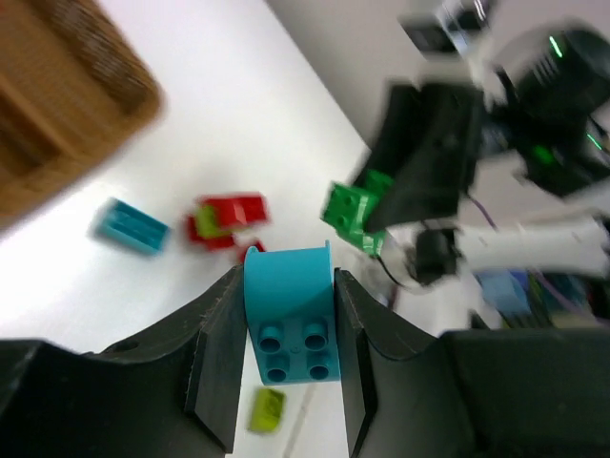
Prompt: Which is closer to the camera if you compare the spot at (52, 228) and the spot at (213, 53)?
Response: the spot at (52, 228)

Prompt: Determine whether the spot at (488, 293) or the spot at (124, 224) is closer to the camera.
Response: the spot at (124, 224)

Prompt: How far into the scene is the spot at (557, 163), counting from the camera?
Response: approx. 32.8 centimeters

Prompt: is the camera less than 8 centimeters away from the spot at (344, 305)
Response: no

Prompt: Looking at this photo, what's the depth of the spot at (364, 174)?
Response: approx. 31.2 centimeters

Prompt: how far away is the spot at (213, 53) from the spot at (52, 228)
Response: approx. 33.4 centimeters

